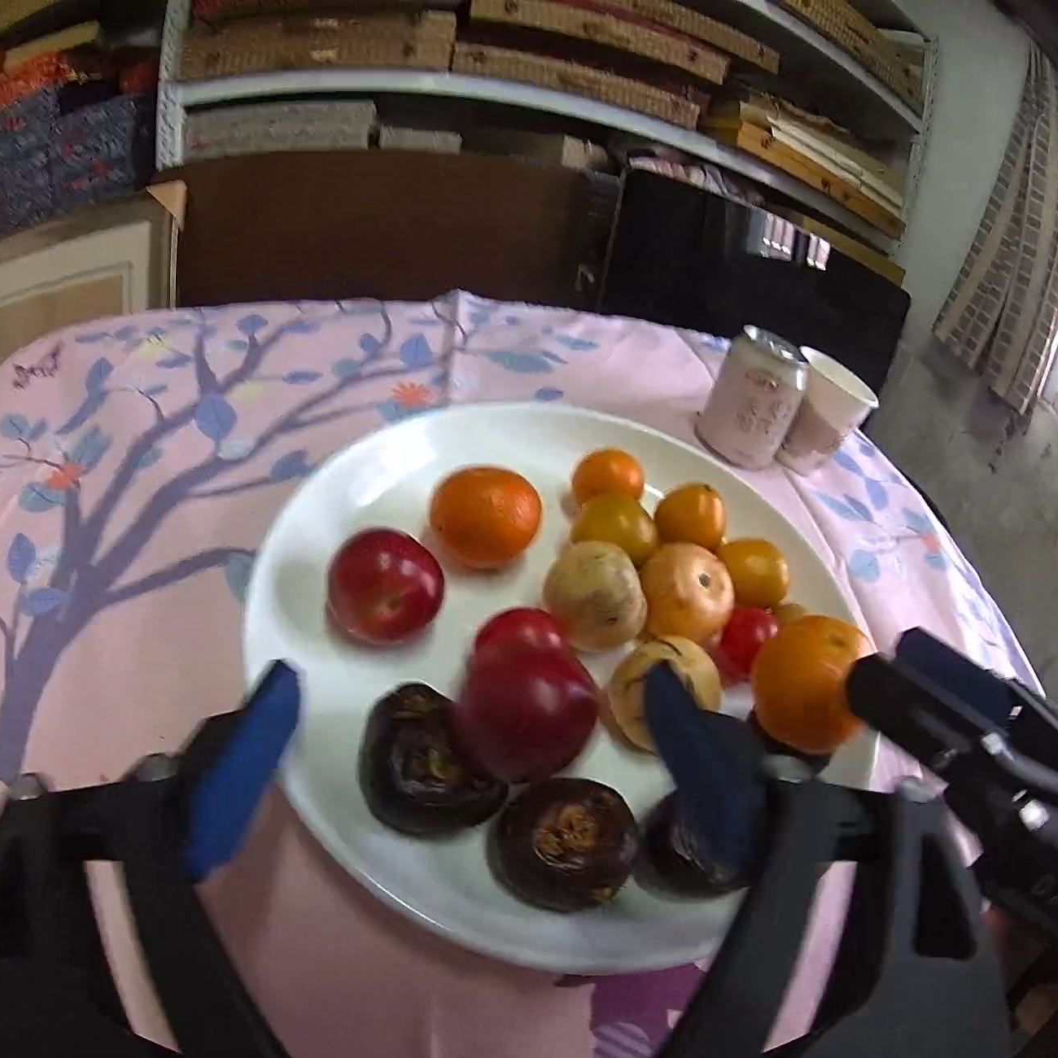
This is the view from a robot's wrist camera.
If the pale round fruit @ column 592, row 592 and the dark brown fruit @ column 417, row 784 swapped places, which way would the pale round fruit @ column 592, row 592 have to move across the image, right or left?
left
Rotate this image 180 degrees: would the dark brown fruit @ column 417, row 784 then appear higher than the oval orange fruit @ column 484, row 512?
yes
